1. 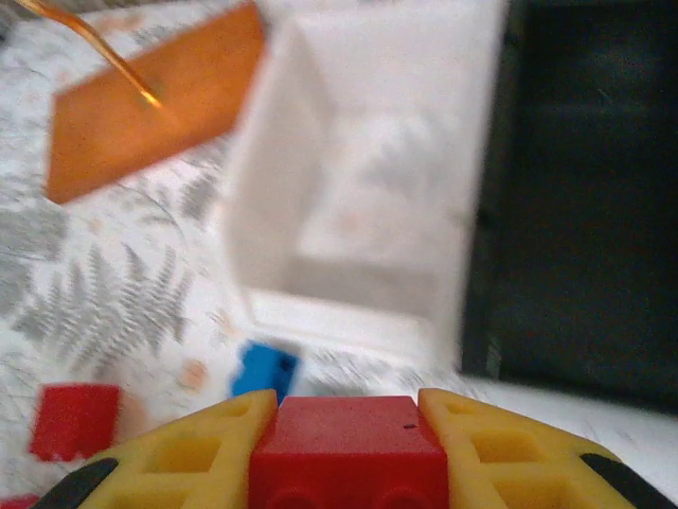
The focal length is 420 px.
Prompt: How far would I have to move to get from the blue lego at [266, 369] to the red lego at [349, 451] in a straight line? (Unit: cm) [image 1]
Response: approx. 15.3 cm

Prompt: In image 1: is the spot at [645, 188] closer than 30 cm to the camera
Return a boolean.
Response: true

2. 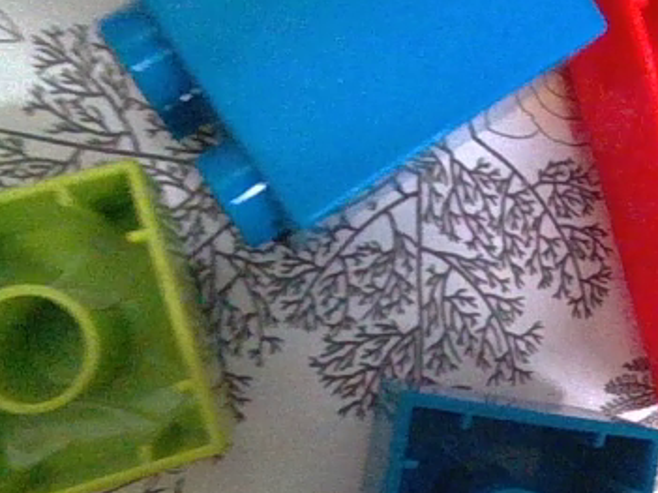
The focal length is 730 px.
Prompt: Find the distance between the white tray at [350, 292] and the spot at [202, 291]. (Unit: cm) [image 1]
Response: approx. 10.3 cm

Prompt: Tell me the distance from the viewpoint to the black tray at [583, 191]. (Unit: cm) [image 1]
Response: approx. 22.7 cm

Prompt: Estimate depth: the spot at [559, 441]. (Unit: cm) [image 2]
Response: approx. 9.2 cm

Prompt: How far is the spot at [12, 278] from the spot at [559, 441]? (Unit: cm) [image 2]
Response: approx. 7.1 cm

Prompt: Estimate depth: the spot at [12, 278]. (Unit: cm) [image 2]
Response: approx. 9.2 cm

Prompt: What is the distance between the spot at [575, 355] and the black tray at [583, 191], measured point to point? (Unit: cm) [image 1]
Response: approx. 10.0 cm

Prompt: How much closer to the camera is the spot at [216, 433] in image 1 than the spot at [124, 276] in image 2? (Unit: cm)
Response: 2.3 cm

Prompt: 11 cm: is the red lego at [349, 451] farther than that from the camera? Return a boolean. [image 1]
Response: false

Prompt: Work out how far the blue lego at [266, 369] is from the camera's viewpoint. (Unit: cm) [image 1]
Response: approx. 21.3 cm

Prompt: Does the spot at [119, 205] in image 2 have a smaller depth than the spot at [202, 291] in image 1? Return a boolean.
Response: true

